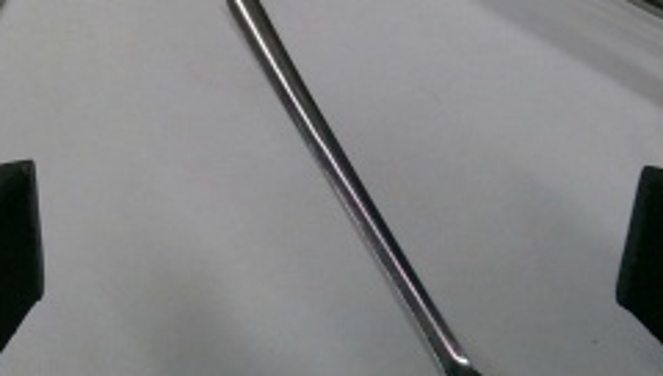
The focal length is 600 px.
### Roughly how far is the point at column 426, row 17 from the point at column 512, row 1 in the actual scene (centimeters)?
2.7 centimeters

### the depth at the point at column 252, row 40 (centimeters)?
18.0 centimeters

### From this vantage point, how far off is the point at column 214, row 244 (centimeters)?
14.4 centimeters

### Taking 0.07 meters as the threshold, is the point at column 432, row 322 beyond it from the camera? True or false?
true

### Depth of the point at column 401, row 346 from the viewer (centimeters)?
13.1 centimeters

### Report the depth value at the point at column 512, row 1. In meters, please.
0.186 meters

